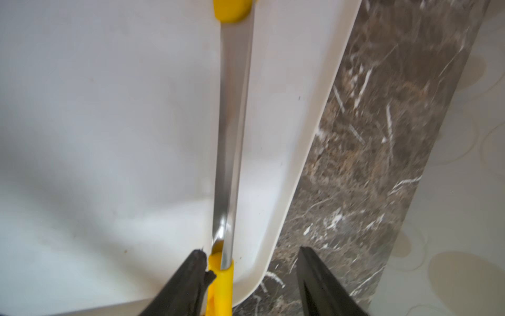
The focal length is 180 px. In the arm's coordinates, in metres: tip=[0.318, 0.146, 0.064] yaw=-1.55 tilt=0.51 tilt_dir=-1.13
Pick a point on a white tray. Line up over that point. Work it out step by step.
White tray: pixel (109, 69)
Where the gripper would land: (223, 210)
Offset right in the picture ≈ -0.056 m
Offset up in the picture ≈ 0.089 m
Picture right, in the arm's axes = (cos(yaw), sin(yaw)) = (cos(-1.55), sin(-1.55)) = (0.021, -1.000)
Picture up, in the arm's axes = (-sin(yaw), cos(yaw)) = (1.000, 0.021)
Move = offset right × picture right + offset up × picture up = -0.056 × (0.021, -1.000) + 0.089 × (1.000, 0.021) = (0.088, 0.058) m
Goal = tip + move = (0.318, 0.146) + (0.088, 0.058) = (0.406, 0.204) m
Distance to move = √(0.088² + 0.058²) = 0.105 m
Lined up before moving (within 0.02 m)? 0.105 ≥ 0.02, so no
